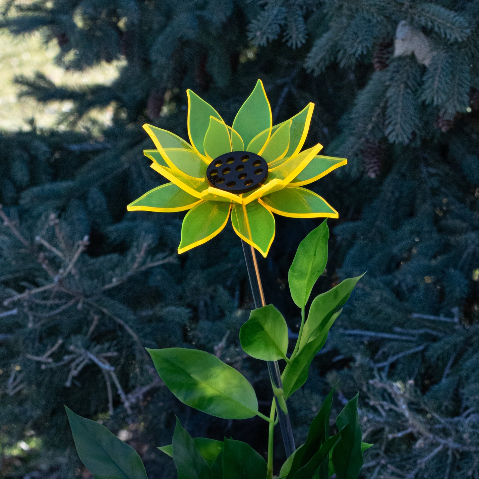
- If I drew a straight line from the pine cone at [372, 157] to pixel [472, 154], how long would it be, in inches? No need to be exact. Tell me briefly.
- About 9 inches.
- What's the distance to the green petal at [298, 203] from the camera position, in inches? No need to be exact. Tell me briefly.
- The depth is 25 inches.
- Distance of pixel [436, 188] relative to the pointed green leaf at [205, 382], in inches? No need to be exact. Tell me briefly.
- Just about 34 inches.
